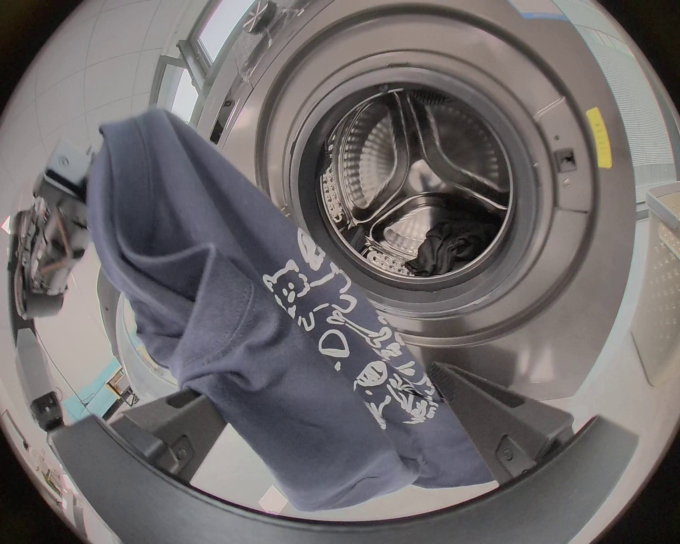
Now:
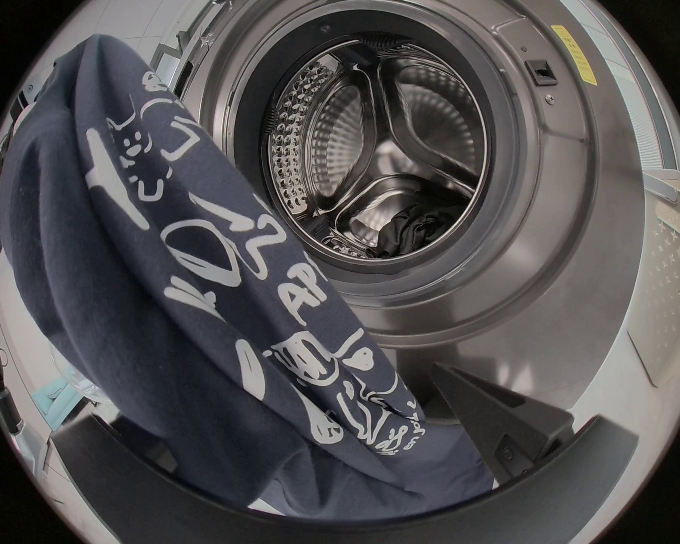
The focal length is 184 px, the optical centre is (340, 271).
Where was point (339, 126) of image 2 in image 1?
[366, 141]
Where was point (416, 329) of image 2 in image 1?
[452, 333]
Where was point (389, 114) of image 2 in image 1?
[419, 135]
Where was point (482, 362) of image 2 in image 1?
[505, 355]
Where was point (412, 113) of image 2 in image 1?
[440, 133]
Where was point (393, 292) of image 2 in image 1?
[437, 309]
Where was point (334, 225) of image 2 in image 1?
[369, 233]
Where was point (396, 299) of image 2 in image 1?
[435, 314]
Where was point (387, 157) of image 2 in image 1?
[417, 173]
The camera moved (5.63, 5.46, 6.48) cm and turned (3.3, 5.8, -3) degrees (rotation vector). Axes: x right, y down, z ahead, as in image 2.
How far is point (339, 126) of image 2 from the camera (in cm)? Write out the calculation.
In image 1: (366, 141)
Lens distortion: too large to triangulate
Depth by eye ~ 39.9 cm
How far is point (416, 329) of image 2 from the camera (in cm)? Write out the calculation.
In image 1: (452, 333)
Lens distortion: too large to triangulate
Depth by eye ~ 20.0 cm
